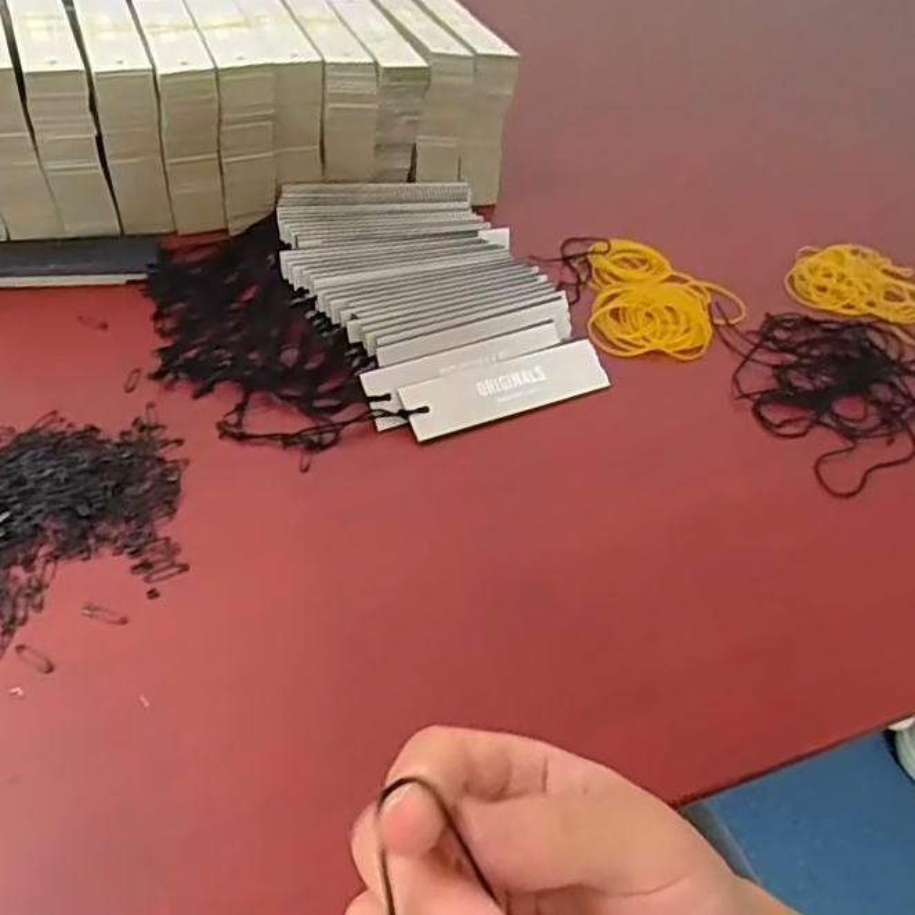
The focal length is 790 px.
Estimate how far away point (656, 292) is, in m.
0.528
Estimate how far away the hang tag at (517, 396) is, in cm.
45.0
